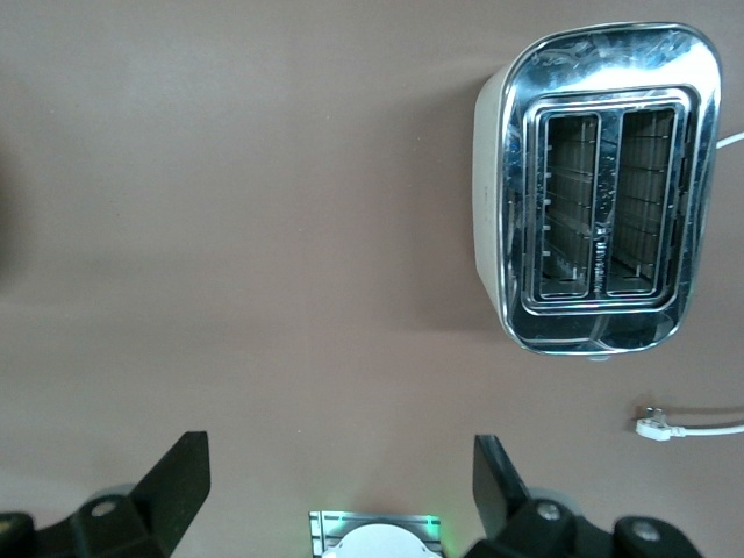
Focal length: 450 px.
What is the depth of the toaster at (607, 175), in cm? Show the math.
Actual size ≈ 24.8 cm
Opposite edges: (607, 24), (607, 355)
Apparent size = 355 − 24 = 331 px
Depth = focal length × actual size / apparent size = 450 × 24.8 / 331 = 33.7 cm
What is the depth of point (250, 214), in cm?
54.6
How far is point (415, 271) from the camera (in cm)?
55.2
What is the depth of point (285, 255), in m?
0.559
